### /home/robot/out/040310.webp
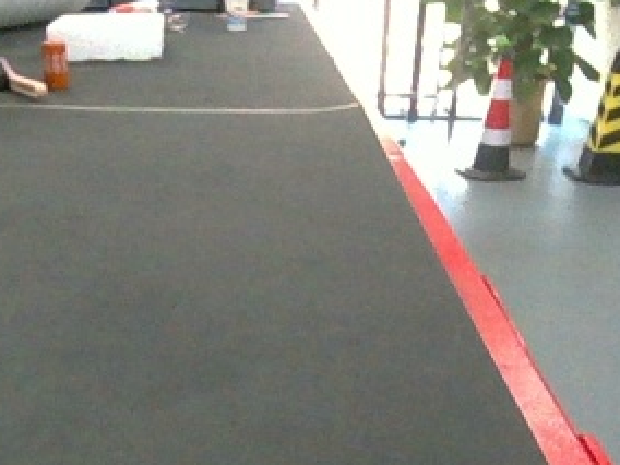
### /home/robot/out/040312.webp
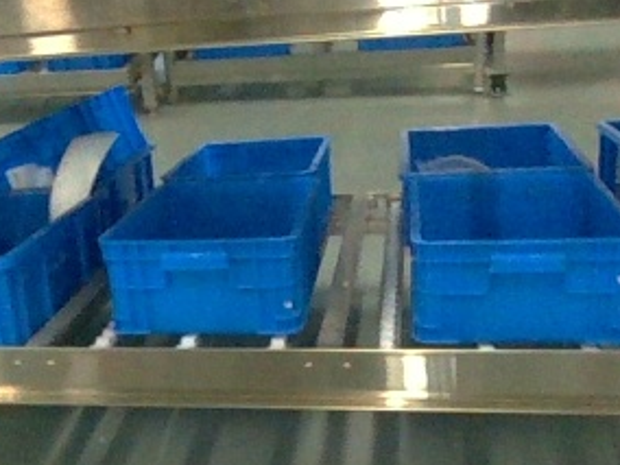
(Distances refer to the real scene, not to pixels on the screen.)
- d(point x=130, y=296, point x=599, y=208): 32 inches
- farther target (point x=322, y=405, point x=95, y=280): Point x=95, y=280
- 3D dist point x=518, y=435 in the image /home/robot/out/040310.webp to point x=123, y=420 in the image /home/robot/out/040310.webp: 10 inches
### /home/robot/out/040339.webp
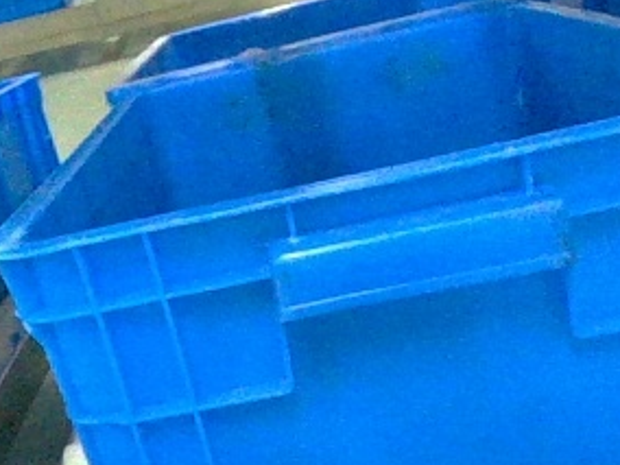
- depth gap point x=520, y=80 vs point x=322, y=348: 15 inches
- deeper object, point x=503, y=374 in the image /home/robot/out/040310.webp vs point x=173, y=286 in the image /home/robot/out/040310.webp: Point x=173, y=286 in the image /home/robot/out/040310.webp
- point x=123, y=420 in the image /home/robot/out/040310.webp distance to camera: 21 inches
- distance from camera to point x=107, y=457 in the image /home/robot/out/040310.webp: 19 inches
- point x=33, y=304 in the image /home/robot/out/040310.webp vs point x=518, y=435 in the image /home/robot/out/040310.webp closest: Point x=518, y=435 in the image /home/robot/out/040310.webp
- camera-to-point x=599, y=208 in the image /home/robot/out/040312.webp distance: 62 inches
